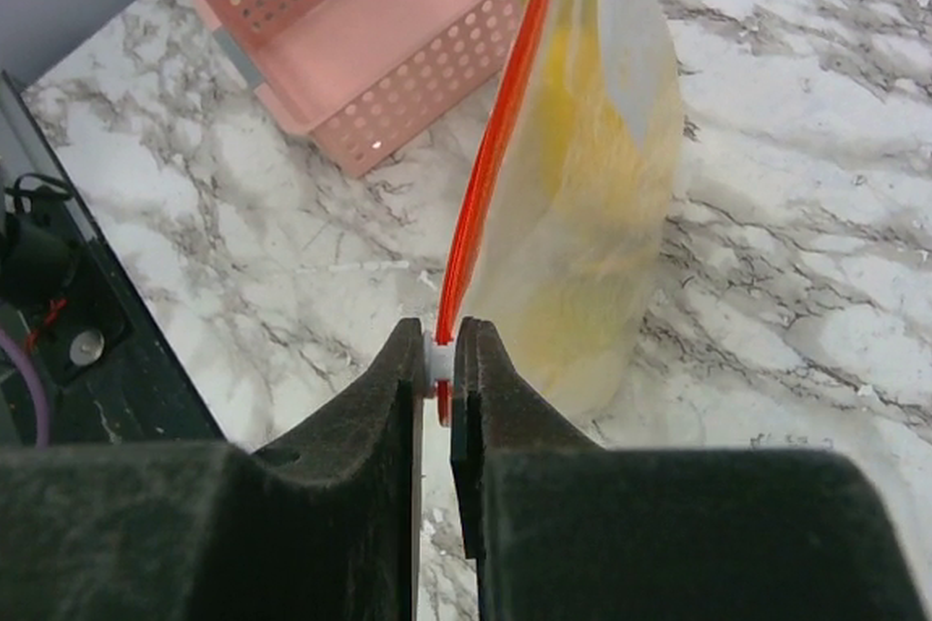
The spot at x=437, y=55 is 63 mm above the table.
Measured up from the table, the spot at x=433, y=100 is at 24 mm.
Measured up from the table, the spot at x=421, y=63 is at 67 mm.
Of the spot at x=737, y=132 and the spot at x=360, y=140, the spot at x=360, y=140 is higher.
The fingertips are 256 mm off the table.
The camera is 394 mm above the table.
